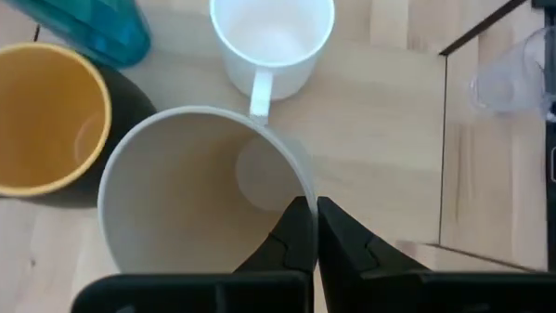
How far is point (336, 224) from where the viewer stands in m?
0.08

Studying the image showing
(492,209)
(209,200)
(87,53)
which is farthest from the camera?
(492,209)

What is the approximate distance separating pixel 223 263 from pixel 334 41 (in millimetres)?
256

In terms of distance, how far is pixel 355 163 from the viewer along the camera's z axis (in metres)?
0.29

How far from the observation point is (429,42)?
0.37 m

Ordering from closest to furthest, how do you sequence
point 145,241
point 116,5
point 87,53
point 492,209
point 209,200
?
point 145,241, point 209,200, point 116,5, point 87,53, point 492,209

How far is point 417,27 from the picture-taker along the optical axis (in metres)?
0.37

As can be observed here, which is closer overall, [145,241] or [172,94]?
[145,241]

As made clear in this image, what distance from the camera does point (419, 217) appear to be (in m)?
0.29

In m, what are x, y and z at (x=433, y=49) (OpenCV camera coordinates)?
(0.192, -0.133, 0.368)

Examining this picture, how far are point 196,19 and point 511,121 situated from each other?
1.265ft

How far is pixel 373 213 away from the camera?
0.29 metres

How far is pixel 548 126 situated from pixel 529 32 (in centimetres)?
12.5

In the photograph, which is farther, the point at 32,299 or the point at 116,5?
the point at 32,299

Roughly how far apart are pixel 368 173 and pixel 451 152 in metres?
0.13

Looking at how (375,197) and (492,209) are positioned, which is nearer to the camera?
(375,197)

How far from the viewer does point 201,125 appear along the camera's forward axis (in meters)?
0.12

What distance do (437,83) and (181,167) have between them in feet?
0.94

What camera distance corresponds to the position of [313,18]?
0.23 metres

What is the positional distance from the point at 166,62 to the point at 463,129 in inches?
13.46

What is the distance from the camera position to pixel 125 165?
4.22 inches

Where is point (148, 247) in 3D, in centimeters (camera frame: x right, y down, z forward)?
(-5.0, 3.5, 11.7)

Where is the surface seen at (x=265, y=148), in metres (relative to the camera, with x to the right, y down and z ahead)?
(-0.007, -0.005, 0.166)
